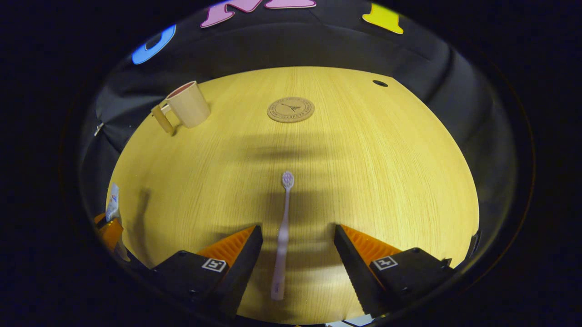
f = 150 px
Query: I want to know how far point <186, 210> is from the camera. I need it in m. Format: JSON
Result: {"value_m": 0.168}
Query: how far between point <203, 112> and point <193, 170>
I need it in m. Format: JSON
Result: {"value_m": 0.164}
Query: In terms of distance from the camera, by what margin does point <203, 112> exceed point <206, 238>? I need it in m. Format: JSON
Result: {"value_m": 0.117}
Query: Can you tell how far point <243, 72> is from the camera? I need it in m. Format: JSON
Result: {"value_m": 0.438}
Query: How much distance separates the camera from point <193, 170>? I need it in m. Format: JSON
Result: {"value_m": 0.204}
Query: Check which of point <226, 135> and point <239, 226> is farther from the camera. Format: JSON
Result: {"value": "point <226, 135>"}
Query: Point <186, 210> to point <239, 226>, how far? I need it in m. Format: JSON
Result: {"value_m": 0.095}
